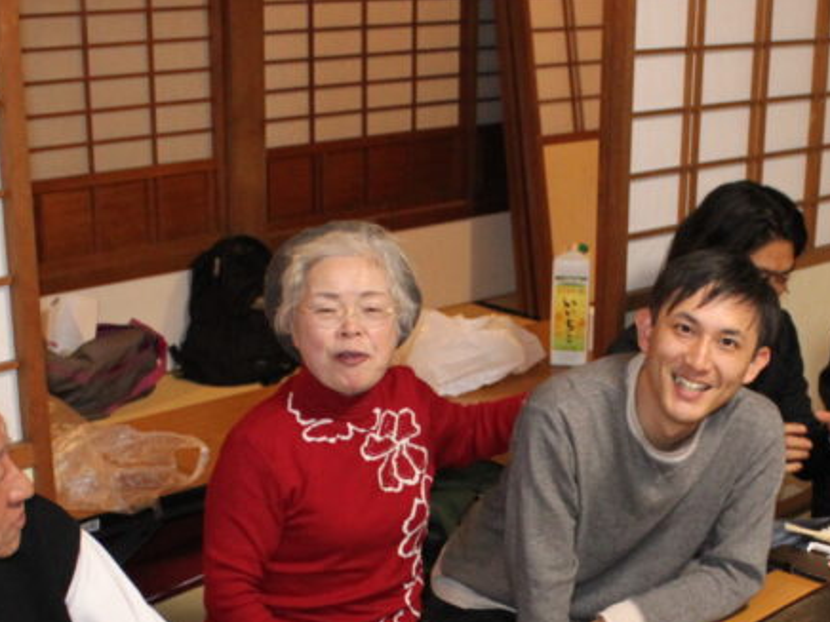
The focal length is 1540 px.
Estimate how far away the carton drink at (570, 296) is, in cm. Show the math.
Edge pixels: (575, 244), (569, 366)
True size ≈ 33.1 cm
Size in pixels = sqrt((575 - 569)^2 + (366 - 244)^2) = 122 px
Distance = focal length * true size / size in pixels = 1540 * 33.1 / 122 = 417.8 cm
